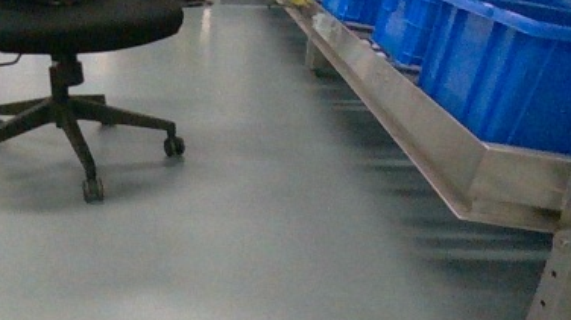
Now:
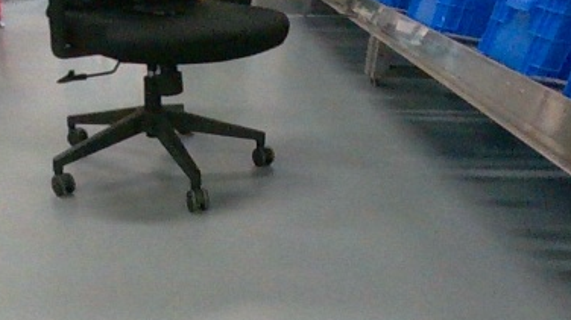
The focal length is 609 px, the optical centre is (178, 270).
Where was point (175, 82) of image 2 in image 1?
[75, 72]
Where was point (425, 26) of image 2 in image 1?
[332, 15]
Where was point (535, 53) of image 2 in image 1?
[408, 41]
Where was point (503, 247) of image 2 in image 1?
[388, 237]
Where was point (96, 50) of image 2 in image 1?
out of view
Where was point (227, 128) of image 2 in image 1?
[134, 118]
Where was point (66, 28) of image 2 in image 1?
out of view
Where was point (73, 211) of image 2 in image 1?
out of view
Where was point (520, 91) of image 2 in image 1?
[386, 80]
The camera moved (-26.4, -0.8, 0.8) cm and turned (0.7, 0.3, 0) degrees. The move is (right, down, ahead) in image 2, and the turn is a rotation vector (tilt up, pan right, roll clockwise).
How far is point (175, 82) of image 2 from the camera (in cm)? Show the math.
In image 1: (75, 72)
Lens distortion: small
Without the rotation = (75, 72) rotated by (-0.7, -0.3, 0) degrees = (72, 80)
Parallax in x = 72 - 175 = -103 px
Pixels from centre = 72 - 178 = -106 px
Depth = (focal length · move right - pixels from centre · move ahead) / parallax = (609 · (-26.4) - (-106) · 0.8) / (-103) = (-16077.6 - (-84.8)) / (-103) = -15992.8 / (-103) = 155.3 cm
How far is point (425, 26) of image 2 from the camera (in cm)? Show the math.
In image 1: (332, 15)
Lens distortion: small
Without the rotation = (332, 15) rotated by (-0.7, -0.3, 0) degrees = (328, 24)
Parallax in x = 328 - 425 = -97 px
Pixels from centre = 328 - 178 = 150 px
Depth = (focal length · move right - pixels from centre · move ahead) / parallax = (609 · (-26.4) - 150 · 0.8) / (-97) = (-16077.6 - 120) / (-97) = -16197.6 / (-97) = 167.0 cm
